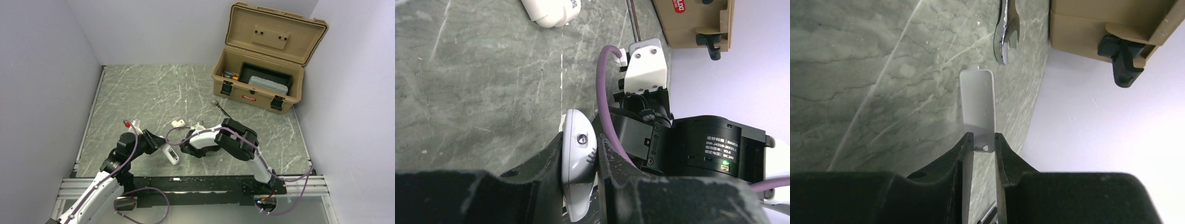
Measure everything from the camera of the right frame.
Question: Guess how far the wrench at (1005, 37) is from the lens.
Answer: 18.6 centimetres

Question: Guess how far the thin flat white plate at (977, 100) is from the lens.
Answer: 14.3 centimetres

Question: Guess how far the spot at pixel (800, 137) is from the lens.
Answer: 6.6 centimetres

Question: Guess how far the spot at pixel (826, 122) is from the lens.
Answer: 7.2 centimetres

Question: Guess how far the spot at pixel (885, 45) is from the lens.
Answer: 8.6 centimetres

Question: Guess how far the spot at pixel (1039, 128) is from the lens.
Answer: 53.9 centimetres

